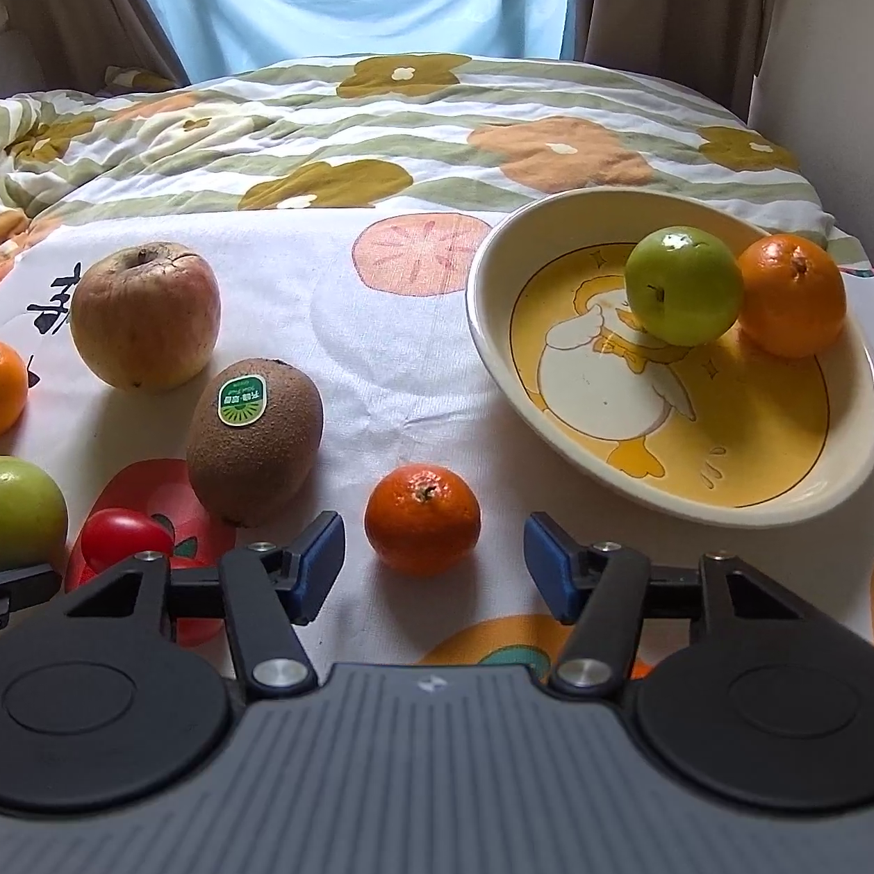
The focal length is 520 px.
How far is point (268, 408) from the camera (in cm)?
17.0
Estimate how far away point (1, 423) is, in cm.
20.0
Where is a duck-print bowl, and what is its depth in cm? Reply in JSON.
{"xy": [854, 453], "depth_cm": 15.6}
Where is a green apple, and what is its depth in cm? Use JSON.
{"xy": [682, 286], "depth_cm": 19.1}
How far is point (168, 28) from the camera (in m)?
1.166
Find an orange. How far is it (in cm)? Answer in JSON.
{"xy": [792, 297], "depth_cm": 18.4}
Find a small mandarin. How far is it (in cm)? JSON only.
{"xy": [422, 519], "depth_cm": 14.7}
